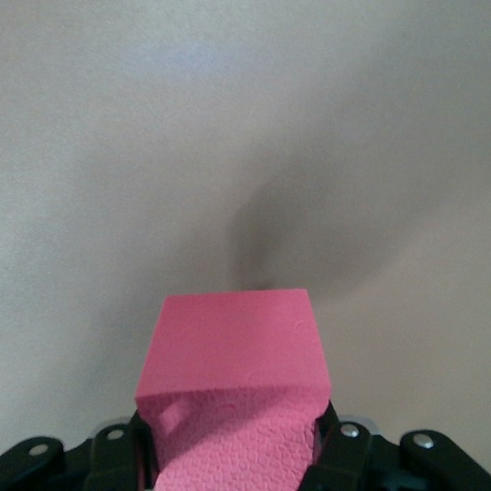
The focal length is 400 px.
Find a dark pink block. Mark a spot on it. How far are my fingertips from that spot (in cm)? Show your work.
Where the fingertips would meet: pixel (239, 391), depth ≈ 16.4 cm
Dark pink block: pixel (234, 386), depth ≈ 11.9 cm
Forward = object depth - fingertip depth = 11.9 - 16.4 = -4.5 cm
Right of the fingertips ≈ 0.2 cm
Down from the fingertips ≈ -1.8 cm
Total distance = sqrt(forward^2 + right^2 + down^2) = sqrt((-4.5)^2 + 0.2^2 + (-1.8)^2) = 4.9 cm
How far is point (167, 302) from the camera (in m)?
0.162
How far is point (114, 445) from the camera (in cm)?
10.7
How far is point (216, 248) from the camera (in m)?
0.216
